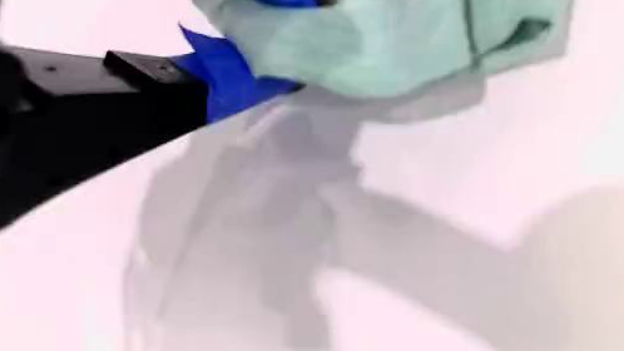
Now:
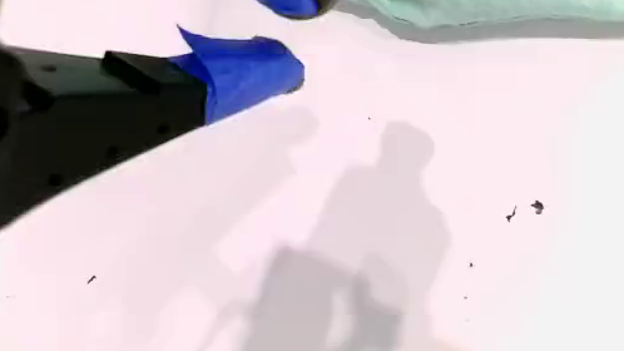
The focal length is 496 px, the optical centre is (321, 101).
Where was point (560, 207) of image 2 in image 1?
out of view
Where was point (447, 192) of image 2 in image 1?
out of view
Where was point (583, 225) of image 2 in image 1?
out of view
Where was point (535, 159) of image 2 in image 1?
out of view
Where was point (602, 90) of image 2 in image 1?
out of view
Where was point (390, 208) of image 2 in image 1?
out of view
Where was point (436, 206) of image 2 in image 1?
out of view
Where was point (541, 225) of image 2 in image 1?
out of view
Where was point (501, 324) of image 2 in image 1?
out of view
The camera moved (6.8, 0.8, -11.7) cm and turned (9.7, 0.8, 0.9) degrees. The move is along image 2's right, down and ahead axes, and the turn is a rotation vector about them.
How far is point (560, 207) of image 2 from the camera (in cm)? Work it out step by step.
Same point in image 1: out of view, so can't triangulate
Estimated depth ≈ 10.8 cm
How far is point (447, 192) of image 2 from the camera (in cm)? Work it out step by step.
Same point in image 1: out of view, so can't triangulate
Estimated depth ≈ 12.2 cm
